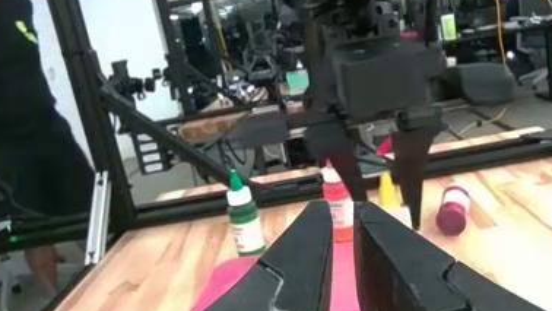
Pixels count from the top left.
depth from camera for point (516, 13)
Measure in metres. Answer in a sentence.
Point (516, 13) sits 4.41 m from the camera.
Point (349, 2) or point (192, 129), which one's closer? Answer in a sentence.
The nearer to the camera, of point (192, 129) and point (349, 2), is point (349, 2).
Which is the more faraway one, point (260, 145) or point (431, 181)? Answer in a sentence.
From the camera's viewpoint, the farther of point (260, 145) and point (431, 181) is point (431, 181).
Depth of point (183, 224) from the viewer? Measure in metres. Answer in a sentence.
Point (183, 224) has a depth from the camera of 0.79 m.
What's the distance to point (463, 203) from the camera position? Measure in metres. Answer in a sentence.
From the lens, point (463, 203) is about 0.56 m away.
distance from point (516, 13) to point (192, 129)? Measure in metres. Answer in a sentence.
A straight line from point (516, 13) to point (192, 129) would be 3.89 m long.
